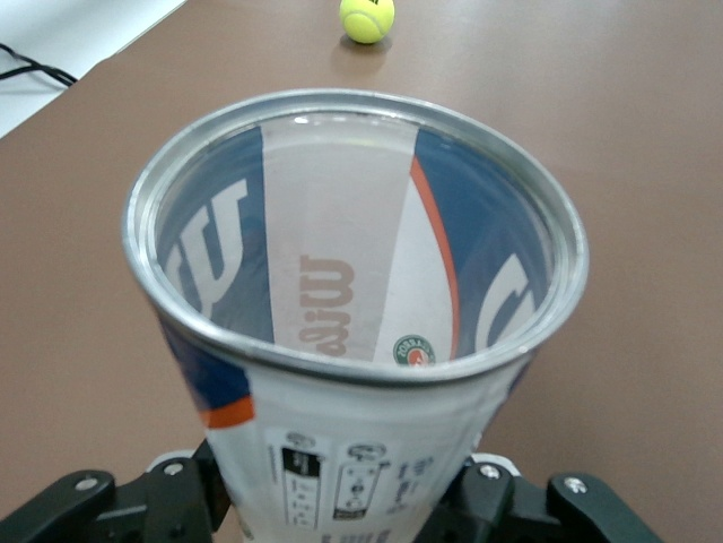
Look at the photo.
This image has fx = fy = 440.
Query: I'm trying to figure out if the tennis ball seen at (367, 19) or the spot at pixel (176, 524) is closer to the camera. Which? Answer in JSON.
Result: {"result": "spot at pixel (176, 524)"}
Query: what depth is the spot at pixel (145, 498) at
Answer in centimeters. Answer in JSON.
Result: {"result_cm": 10.3}
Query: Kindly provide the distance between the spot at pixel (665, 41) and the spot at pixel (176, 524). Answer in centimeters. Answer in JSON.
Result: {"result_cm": 78.6}
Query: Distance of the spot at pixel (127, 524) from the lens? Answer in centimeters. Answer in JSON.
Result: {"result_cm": 10.2}
